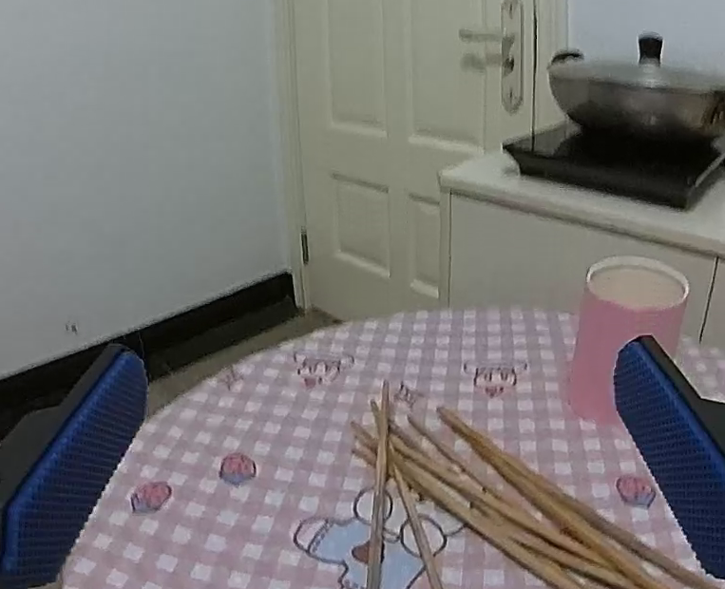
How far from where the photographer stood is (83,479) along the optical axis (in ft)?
0.297

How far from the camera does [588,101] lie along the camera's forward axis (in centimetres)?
72.6

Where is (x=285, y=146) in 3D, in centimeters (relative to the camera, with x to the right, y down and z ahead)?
(-25.1, -47.3, 184.7)

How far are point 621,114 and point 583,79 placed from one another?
0.233 feet

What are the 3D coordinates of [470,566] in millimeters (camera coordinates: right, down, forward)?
(62, 166, 323)

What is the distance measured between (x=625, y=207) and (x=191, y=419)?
538mm

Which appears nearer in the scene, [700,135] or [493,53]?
[700,135]

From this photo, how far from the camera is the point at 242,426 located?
451 millimetres

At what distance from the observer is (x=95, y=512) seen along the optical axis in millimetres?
358

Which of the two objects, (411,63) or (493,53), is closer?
(493,53)

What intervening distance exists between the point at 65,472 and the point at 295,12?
1760 millimetres

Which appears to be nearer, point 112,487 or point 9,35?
point 112,487

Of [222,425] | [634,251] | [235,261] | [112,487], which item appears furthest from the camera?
[235,261]

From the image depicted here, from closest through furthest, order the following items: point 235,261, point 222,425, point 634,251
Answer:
point 222,425 < point 634,251 < point 235,261

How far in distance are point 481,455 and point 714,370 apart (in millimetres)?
237

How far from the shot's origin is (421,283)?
5.405 feet

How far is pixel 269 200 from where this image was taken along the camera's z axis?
1930 millimetres

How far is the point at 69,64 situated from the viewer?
132.6 centimetres

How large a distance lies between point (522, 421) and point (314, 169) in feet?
4.849

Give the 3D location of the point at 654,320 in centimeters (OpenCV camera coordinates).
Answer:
(19.9, 2.5, 37.1)

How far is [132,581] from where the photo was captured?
0.310 meters

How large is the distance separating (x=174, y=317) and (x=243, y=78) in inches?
30.94

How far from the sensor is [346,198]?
174.8 centimetres
